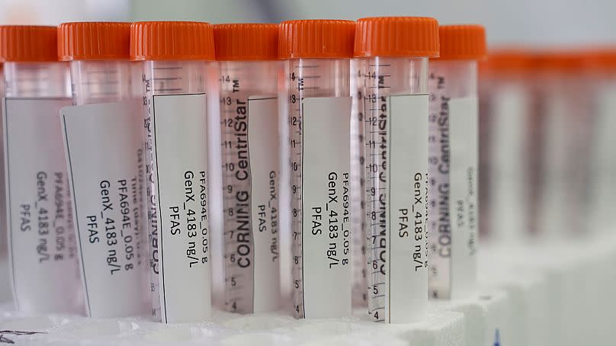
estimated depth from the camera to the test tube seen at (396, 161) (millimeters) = 273
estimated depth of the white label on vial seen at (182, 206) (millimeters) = 276
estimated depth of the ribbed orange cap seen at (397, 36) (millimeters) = 269
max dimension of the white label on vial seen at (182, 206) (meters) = 0.06
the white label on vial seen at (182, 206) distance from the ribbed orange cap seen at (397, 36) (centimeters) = 7
